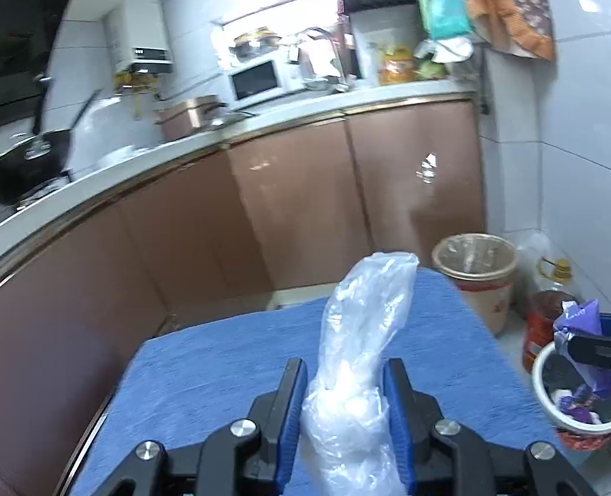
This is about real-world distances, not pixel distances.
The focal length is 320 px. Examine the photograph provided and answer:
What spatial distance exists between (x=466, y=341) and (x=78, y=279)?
0.653 meters

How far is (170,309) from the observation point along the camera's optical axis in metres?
0.747

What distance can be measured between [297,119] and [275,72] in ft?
2.014

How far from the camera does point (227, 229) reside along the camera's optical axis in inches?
43.17

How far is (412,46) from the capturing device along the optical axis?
4.206 ft

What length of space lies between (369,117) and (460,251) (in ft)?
1.792

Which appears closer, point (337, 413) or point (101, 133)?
point (337, 413)

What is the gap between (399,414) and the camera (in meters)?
0.079

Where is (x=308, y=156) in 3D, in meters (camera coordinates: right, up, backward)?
(0.005, 0.328, -1.115)

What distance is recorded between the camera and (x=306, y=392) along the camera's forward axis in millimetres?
103

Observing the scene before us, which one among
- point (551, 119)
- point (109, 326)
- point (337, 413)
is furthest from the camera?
point (551, 119)

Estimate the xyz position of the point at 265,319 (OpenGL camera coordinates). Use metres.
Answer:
(-0.068, -0.117, -0.526)

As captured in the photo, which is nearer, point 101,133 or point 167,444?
point 167,444

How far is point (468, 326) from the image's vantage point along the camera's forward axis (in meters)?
0.377

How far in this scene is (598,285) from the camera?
531 millimetres

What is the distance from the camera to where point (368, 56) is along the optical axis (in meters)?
1.359

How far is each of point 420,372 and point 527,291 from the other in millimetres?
802

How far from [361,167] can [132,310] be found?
2.794 feet

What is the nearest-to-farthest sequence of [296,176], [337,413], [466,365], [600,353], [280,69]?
[337,413] < [600,353] < [466,365] < [296,176] < [280,69]

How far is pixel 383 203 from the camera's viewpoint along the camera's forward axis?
1138 millimetres

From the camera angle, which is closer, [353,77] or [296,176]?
[296,176]

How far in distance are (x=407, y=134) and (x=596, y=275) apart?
0.740 meters

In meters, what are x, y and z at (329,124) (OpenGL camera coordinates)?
(0.072, 0.429, -1.053)
